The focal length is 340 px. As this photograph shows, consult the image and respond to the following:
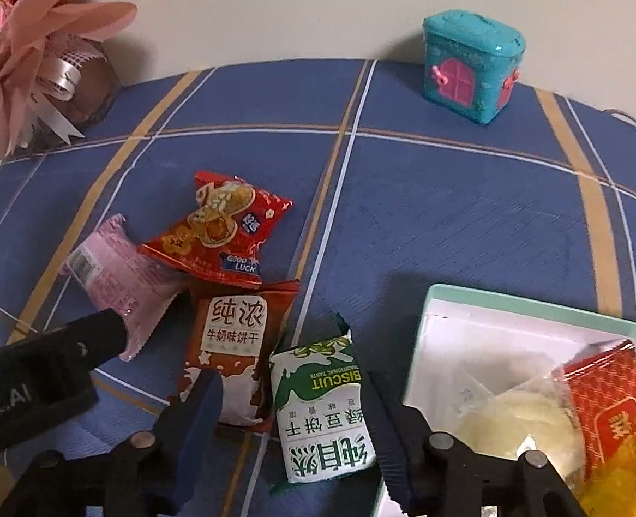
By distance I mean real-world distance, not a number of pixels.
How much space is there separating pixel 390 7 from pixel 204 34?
0.753 ft

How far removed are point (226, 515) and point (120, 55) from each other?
1.826ft

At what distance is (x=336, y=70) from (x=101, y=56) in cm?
27.9

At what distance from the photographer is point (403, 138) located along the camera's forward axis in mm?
251

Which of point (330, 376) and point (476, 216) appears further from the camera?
point (476, 216)

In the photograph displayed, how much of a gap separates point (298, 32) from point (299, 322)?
0.34 m

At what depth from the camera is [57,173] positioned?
31.6 cm

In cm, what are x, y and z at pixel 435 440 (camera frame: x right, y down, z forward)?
(3.0, 4.4, 7.1)

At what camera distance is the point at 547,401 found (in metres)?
0.12

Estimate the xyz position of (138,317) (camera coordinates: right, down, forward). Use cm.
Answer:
(-10.3, 3.3, 17.3)

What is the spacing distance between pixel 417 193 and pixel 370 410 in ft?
0.52

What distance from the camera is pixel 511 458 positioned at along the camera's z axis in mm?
98

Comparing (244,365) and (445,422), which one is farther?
(244,365)

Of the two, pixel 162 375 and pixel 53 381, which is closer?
pixel 53 381

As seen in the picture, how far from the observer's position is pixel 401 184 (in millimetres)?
224

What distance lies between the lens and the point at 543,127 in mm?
253

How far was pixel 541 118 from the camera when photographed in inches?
10.31

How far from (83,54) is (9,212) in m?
0.23

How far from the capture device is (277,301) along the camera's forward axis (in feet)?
0.56

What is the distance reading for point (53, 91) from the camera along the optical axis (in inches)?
9.98

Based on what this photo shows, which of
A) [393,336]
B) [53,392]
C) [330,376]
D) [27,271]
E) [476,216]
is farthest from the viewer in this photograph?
[27,271]

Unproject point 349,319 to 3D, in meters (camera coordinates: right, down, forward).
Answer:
(0.017, 0.033, 0.179)

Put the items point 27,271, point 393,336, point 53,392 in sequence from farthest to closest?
point 27,271
point 393,336
point 53,392
